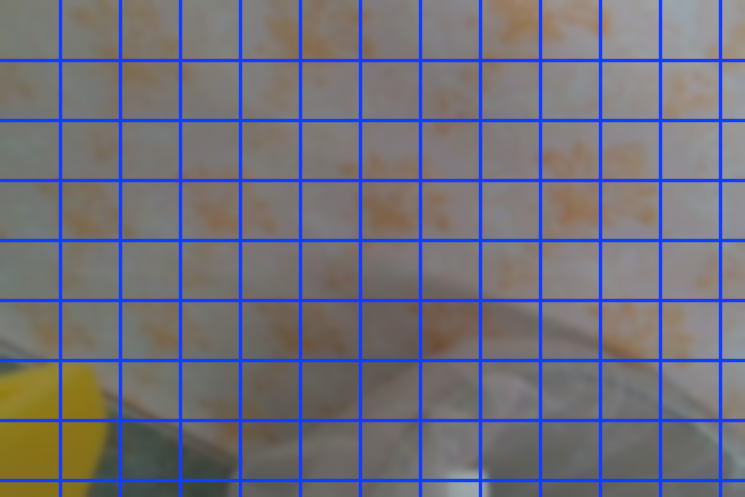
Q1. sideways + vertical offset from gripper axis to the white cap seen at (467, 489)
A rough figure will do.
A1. Right 2 cm; down 19 cm.

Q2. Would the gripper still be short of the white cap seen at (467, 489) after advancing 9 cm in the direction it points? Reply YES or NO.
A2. YES.

